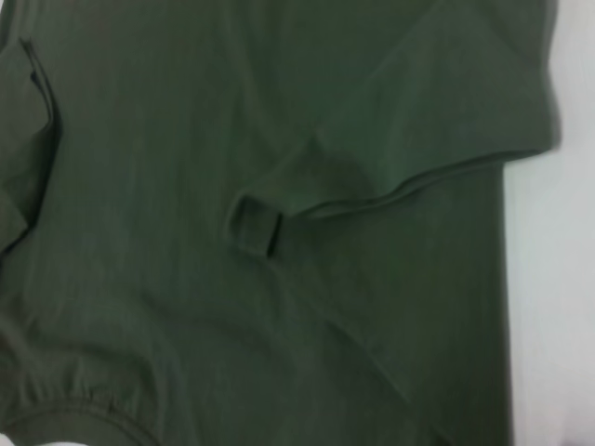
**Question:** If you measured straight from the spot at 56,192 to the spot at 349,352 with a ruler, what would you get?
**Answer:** It's about 28.4 cm.

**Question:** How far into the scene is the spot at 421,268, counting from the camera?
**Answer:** It's about 24.4 cm away.

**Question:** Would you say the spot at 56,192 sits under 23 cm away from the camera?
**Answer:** nope

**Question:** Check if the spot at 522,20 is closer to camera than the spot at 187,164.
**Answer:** yep

